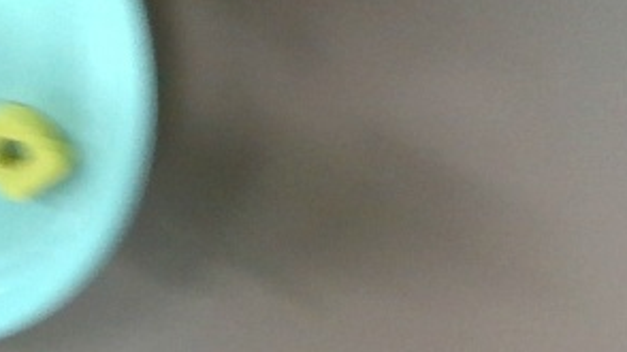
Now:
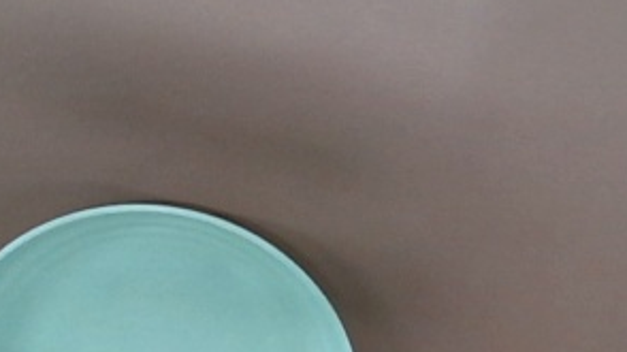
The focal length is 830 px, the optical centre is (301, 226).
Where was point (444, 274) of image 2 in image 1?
out of view
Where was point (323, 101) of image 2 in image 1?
out of view
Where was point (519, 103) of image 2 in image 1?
out of view
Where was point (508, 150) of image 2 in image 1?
out of view
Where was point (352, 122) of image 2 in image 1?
out of view
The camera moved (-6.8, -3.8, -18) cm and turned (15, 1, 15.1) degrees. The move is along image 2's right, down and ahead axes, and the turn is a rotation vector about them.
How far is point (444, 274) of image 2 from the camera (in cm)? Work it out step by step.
Same point in image 1: out of view, so can't triangulate
Depth: about 39.8 cm
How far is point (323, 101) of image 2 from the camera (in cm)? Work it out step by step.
Same point in image 1: out of view, so can't triangulate
Depth: about 37.1 cm
